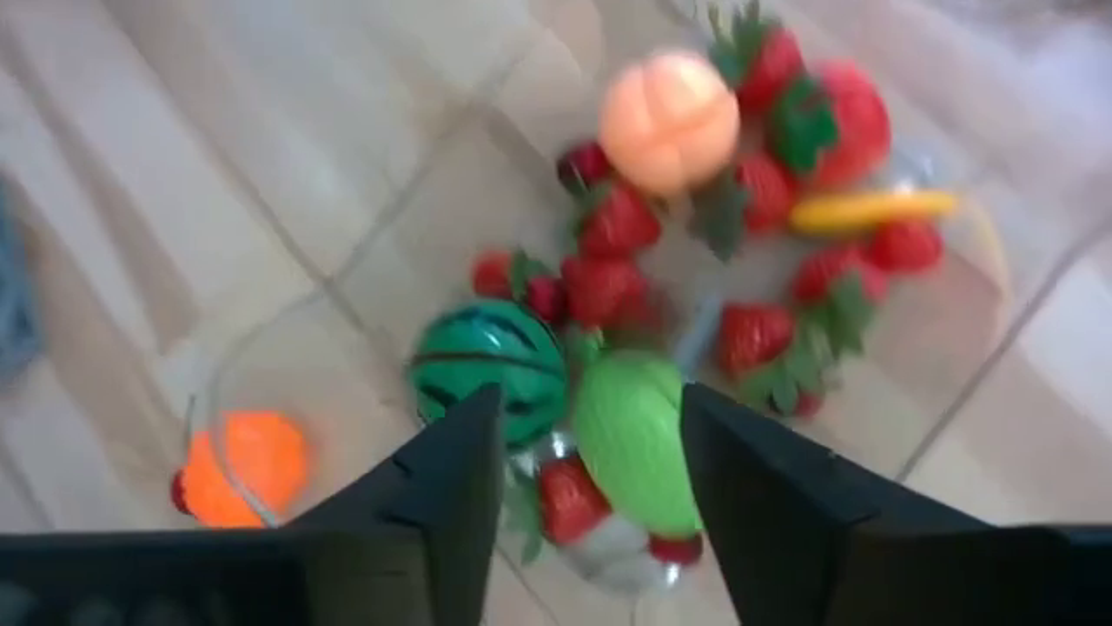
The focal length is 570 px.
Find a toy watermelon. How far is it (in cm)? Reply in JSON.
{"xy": [489, 345], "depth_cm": 19.9}
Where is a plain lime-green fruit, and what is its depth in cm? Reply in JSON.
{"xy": [631, 385], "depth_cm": 20.8}
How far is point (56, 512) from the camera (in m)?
0.29
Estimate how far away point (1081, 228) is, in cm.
22.7
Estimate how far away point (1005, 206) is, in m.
0.23
